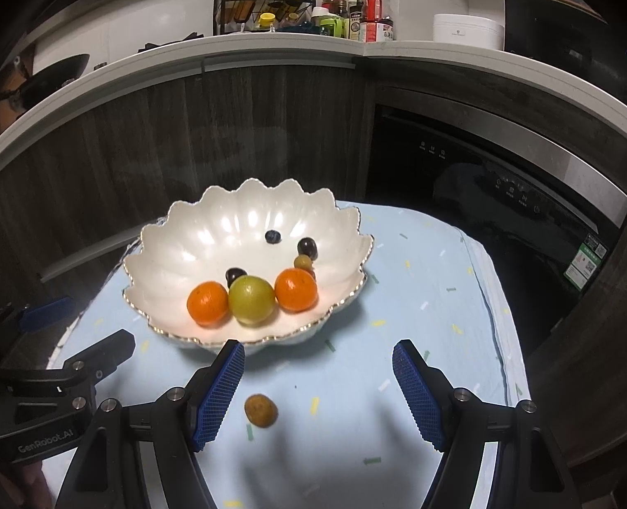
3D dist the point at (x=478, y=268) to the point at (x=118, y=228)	725 millimetres
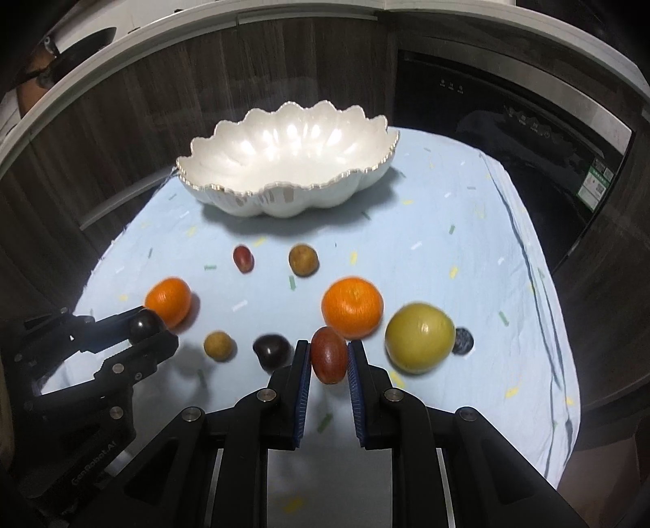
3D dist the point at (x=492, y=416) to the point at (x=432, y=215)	218 millimetres
